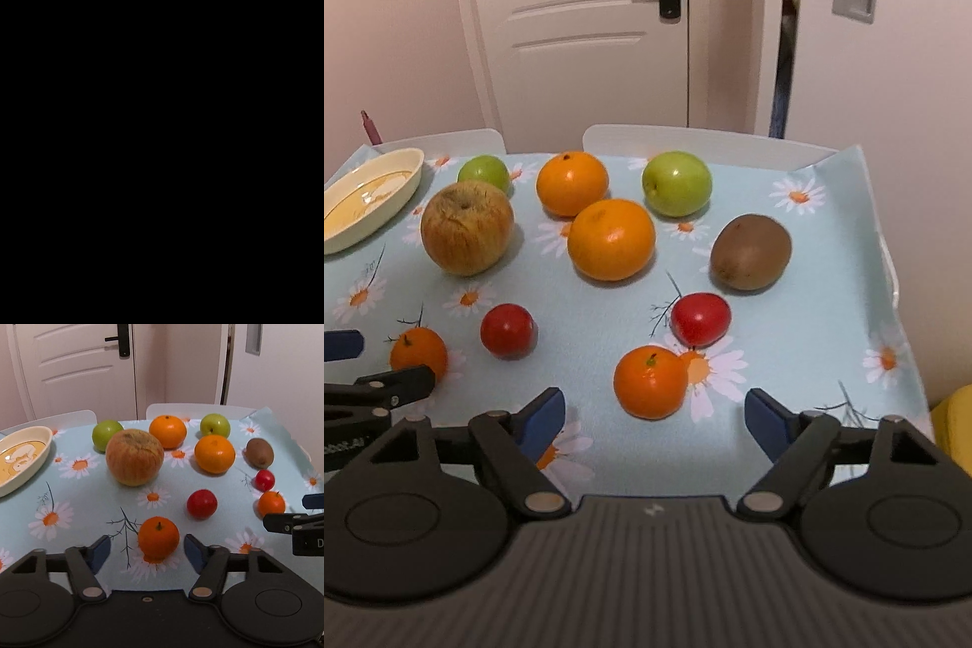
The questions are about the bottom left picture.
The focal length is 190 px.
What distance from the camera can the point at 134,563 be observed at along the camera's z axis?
0.533ft

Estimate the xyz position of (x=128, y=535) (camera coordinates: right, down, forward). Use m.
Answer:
(-0.034, 0.050, 0.184)

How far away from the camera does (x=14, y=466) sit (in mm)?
258

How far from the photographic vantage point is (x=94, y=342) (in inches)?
32.09

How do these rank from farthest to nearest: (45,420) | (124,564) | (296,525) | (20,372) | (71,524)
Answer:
(20,372), (45,420), (71,524), (124,564), (296,525)

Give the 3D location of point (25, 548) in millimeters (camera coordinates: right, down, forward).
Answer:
(-154, 69, 159)

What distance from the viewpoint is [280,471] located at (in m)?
0.27

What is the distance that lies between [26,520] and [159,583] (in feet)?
0.59

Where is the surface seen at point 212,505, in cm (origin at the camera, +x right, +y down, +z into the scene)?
(5.3, 2.0, 19.0)

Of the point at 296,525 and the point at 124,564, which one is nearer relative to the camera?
the point at 296,525

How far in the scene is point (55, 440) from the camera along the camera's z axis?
32.4cm

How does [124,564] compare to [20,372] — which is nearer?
[124,564]

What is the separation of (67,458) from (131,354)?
994 millimetres

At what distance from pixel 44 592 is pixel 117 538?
0.13 m

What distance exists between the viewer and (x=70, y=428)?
13.81 inches

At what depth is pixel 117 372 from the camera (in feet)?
3.25

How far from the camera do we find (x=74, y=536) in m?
0.18

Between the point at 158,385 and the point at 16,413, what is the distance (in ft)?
3.23

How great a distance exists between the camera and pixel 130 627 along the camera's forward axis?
42 mm

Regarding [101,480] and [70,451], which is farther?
[70,451]

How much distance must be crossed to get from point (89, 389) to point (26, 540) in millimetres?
1156

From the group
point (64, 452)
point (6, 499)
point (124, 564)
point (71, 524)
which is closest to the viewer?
point (124, 564)

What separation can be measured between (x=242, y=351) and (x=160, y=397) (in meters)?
0.89
